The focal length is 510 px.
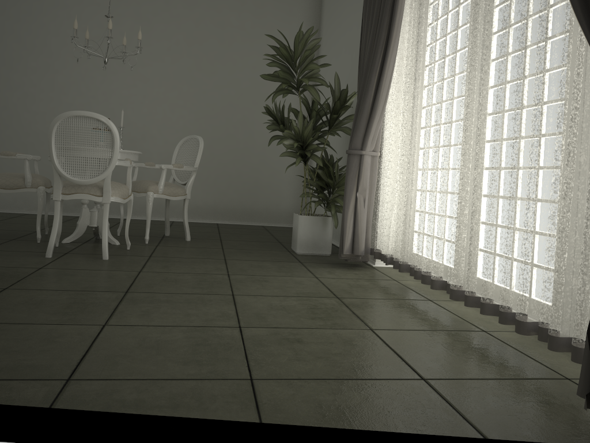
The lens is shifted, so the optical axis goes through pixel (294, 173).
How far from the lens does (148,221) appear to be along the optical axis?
465 centimetres

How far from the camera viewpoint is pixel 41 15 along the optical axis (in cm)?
661

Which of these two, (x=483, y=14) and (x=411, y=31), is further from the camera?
(x=411, y=31)

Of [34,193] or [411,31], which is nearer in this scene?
[411,31]

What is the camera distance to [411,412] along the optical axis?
155 cm

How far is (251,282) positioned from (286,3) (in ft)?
16.4

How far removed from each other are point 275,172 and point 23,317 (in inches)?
199

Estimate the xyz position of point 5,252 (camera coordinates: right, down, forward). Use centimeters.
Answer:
(-213, 58, 374)

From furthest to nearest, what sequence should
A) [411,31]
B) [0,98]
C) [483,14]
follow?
[0,98] → [411,31] → [483,14]

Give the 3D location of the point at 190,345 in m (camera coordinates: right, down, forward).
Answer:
(-0.41, 0.68, 2.01)

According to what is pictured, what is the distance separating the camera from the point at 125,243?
15.1 feet

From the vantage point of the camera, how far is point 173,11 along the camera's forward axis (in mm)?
6899

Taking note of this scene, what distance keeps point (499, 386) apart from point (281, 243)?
11.8 feet

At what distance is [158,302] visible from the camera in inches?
103

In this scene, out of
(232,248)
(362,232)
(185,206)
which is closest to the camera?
(362,232)

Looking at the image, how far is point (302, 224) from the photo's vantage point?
4.63 m

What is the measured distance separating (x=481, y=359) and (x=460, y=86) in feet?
5.02

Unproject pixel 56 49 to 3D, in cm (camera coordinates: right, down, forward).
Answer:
(-311, -161, 664)

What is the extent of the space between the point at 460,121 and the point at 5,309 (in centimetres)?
248

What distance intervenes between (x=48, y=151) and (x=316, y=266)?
4.37 meters

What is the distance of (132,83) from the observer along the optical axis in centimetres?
681

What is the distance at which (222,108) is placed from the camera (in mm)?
7018

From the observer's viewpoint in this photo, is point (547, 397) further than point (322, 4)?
No
